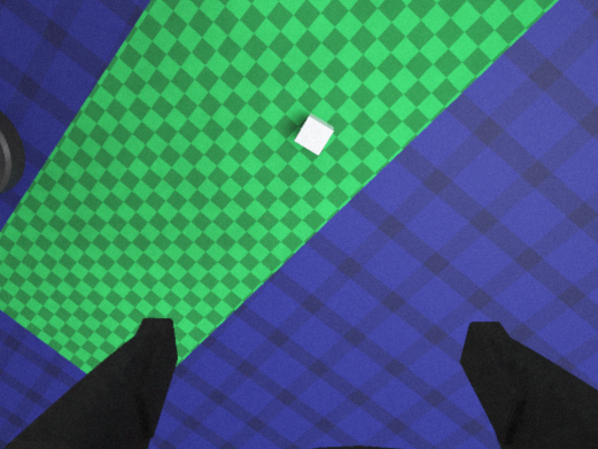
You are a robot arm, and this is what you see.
Estimate the real-world distance between the cube @ [315, 133] and the point at [114, 295]. Use a full sentence.
The point at [114, 295] lies at a distance from the cube @ [315, 133] of about 25.8 centimetres.
Depth estimate for the cube @ [315, 133], please. Use a full sentence.
The cube @ [315, 133] has a depth from the camera of 30.7 centimetres.
Can you tell me which is farther away, the point at [164, 270] or the point at [238, 432]? Use a full sentence.
Out of the point at [164, 270] and the point at [238, 432], the one further from the camera is the point at [238, 432].
how far away is the point at [292, 357] from the point at [47, 322]
Use a full sentence.
The actual distance between the point at [47, 322] and the point at [292, 357] is close to 25.9 centimetres.
Tell me if the point at [552, 188] is farther away than the point at [114, 295]. (Y/N)
N
How far is the point at [238, 432] away from the point at [90, 258]? Use a full sentence.
A straight line from the point at [238, 432] to the point at [90, 258] would be 24.6 centimetres long.
Please give distance of the point at [552, 188] from the point at [164, 270]. Use a full sentence.
The Euclidean distance from the point at [552, 188] to the point at [164, 270] measures 33.8 centimetres.
distance from camera to the point at [47, 322]? Use a full sentence.
The camera is separated from the point at [47, 322] by 42.1 centimetres.
